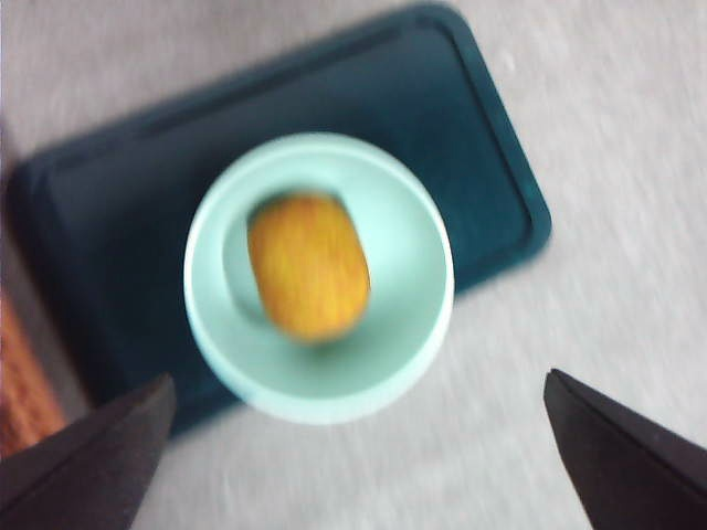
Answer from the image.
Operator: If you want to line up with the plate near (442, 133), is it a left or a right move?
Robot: right
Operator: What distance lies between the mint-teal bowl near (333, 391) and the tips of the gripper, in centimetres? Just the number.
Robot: 12.1
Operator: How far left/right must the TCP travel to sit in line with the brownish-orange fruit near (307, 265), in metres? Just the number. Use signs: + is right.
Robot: -0.027
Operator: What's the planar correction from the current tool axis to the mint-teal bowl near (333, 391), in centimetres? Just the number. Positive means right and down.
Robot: -1.5, 6.9
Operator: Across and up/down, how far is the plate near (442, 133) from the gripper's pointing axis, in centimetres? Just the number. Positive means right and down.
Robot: 4.7, -4.0
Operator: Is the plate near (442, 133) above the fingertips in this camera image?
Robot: yes
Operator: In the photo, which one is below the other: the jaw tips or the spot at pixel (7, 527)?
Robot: the spot at pixel (7, 527)
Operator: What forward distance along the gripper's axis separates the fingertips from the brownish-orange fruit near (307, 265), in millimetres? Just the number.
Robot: 119
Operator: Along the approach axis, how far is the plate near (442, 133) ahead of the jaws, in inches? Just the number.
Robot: 7.9
